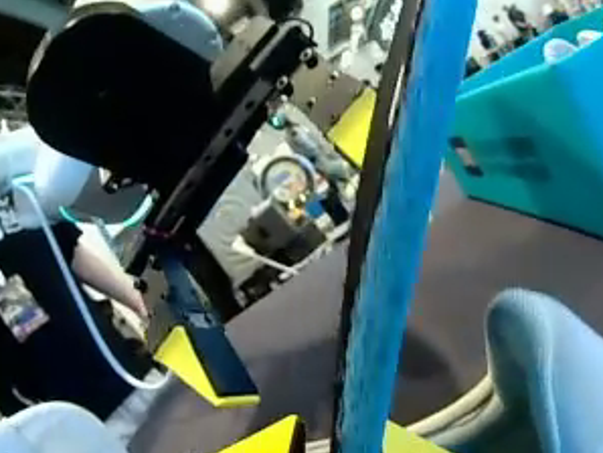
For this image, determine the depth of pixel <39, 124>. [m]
Close to 0.146 meters.
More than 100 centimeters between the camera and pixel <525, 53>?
no
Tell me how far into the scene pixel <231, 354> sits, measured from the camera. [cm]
15.8 centimeters or so.
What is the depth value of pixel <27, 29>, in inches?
Close to 172.3 inches.
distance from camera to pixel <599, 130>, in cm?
About 22.0 centimeters.
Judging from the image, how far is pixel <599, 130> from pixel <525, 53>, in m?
My estimate is 0.416 meters.
